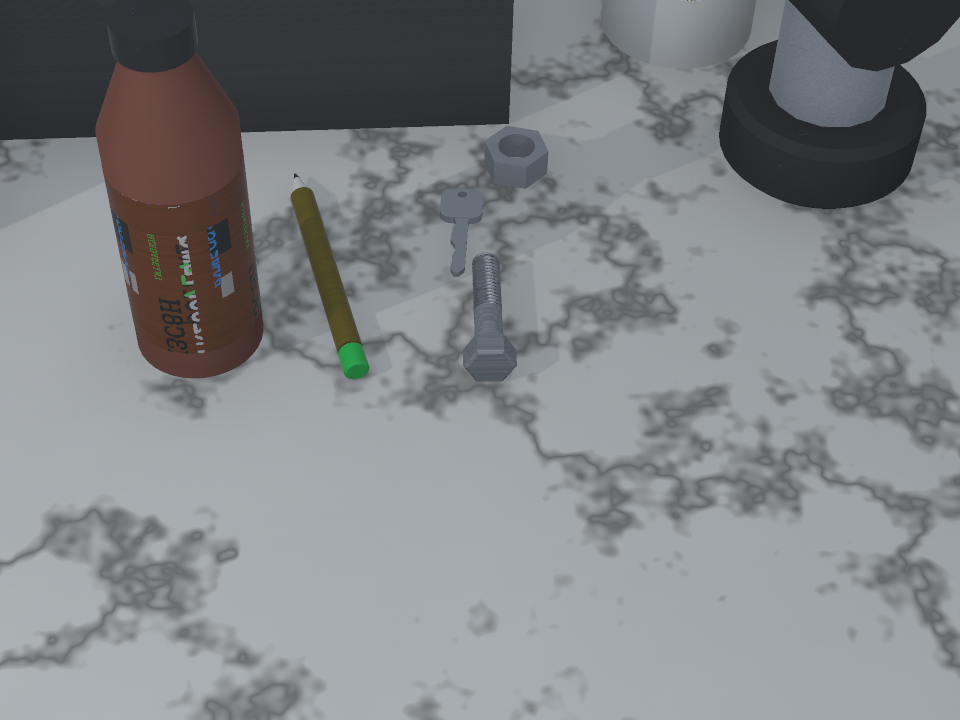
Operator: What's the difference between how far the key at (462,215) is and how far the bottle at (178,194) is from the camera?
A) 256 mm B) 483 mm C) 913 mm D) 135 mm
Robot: D)
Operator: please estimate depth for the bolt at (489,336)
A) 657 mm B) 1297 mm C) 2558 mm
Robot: A)
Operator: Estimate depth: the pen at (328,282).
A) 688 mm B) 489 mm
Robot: A)
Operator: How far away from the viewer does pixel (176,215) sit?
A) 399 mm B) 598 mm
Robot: B)
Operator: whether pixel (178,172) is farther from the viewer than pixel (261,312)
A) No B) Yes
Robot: A)
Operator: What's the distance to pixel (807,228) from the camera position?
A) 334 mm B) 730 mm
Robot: B)
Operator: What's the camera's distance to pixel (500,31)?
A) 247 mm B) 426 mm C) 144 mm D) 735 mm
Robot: D)
